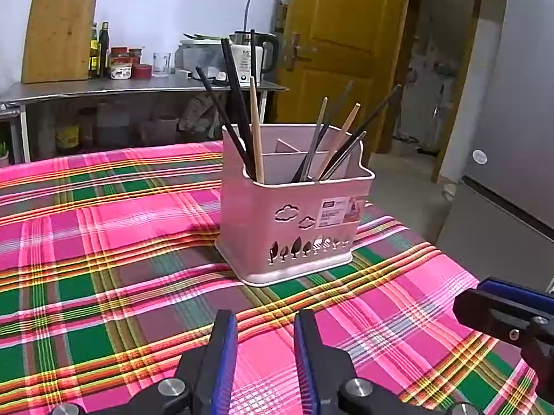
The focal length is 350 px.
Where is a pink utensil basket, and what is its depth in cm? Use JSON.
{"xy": [280, 230], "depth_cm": 33.6}
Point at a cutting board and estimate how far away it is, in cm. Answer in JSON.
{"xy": [59, 32], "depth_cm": 116.9}
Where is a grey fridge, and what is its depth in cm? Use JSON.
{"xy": [530, 169], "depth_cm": 89.1}
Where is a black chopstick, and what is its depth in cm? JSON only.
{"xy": [242, 150], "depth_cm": 30.9}
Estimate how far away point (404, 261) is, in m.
0.427
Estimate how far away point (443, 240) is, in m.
1.249
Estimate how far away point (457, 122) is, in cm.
270.5
